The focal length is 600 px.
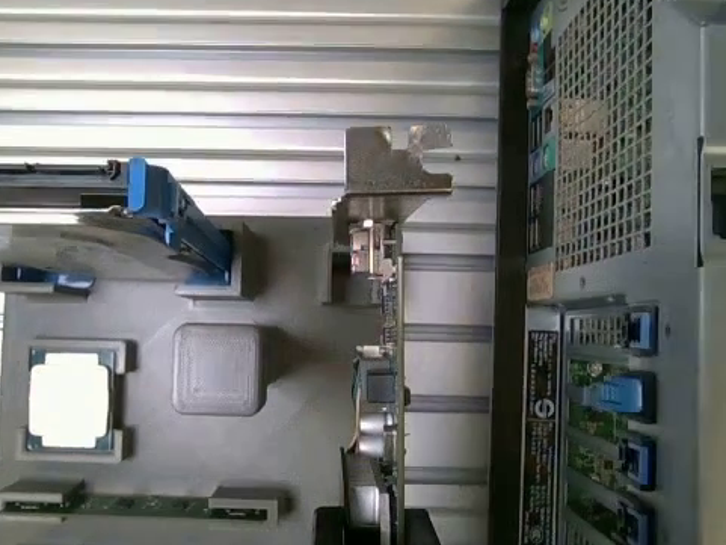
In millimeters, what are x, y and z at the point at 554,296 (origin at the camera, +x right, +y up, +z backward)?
(87, -11, -278)

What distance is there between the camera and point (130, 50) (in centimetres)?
34.5

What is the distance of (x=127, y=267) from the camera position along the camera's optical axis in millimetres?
273

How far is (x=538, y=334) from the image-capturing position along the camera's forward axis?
0.317 meters

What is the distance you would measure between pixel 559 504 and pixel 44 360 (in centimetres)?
28.3

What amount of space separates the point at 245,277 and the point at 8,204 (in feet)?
0.433

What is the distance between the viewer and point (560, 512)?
30.8 cm

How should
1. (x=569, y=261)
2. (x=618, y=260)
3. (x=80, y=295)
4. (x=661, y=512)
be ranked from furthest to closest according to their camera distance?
(x=80, y=295)
(x=569, y=261)
(x=618, y=260)
(x=661, y=512)

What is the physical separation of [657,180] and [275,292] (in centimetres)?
20.0

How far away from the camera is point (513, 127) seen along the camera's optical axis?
1.073ft

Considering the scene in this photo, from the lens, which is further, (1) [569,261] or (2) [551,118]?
(2) [551,118]

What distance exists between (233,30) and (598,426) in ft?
0.979

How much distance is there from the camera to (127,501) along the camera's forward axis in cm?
30.0

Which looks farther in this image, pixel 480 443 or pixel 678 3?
pixel 480 443

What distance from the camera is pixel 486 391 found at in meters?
0.333

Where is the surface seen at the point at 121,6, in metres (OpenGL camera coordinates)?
(-0.143, 0.157, -0.347)

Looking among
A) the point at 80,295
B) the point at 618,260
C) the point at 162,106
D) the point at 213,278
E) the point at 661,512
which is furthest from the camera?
the point at 162,106

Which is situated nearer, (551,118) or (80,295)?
(551,118)

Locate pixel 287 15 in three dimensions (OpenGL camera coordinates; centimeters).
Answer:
(-4.4, 15.0, -35.1)

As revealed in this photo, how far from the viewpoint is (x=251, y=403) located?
18.3cm

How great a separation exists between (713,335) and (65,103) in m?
0.341

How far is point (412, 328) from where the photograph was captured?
1.100 feet

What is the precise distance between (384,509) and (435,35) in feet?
0.984
